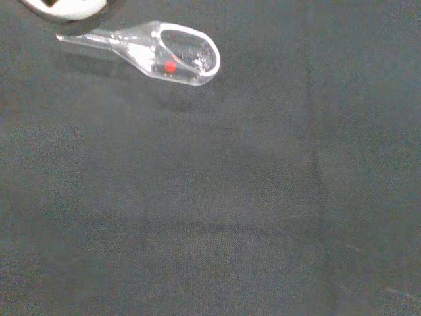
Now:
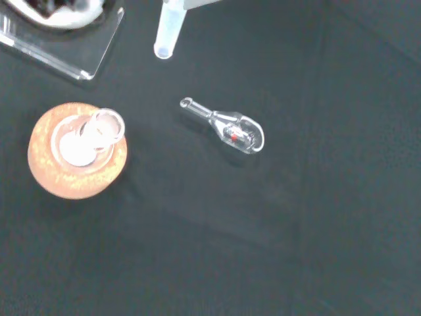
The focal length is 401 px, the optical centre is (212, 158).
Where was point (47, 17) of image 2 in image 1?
out of view
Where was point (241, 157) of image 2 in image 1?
[190, 95]
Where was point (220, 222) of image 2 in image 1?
[169, 211]
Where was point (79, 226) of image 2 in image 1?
out of view
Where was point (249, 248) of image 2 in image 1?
[233, 240]
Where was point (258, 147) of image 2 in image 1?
[212, 68]
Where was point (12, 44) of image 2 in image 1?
out of view
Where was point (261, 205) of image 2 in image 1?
[242, 164]
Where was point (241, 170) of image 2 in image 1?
[194, 117]
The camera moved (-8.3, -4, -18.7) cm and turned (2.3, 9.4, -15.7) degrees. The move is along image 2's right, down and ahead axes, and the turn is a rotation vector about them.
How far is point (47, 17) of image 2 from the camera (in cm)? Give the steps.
Same point in image 1: out of view, so can't triangulate
Depth ≈ 37.9 cm
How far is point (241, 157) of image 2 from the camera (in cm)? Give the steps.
Same point in image 1: (190, 95)
Lens distortion: small
Corrected for the turn = (190, 95) rotated by (-2.3, -9.4, 15.7) degrees = (140, 97)
Disparity in x = 140 − 241 = -101 px
Pixels from centre = 140 − 212 = -72 px
Depth = (focal length × move right − pixels from centre × move ahead) ÷ disparity = (401 × (-8.3) − (-72) × (-18.7)) ÷ (-101) = (-3328.3 − 1346.4) ÷ (-101) = -4674.7 ÷ (-101) = 46.3 cm
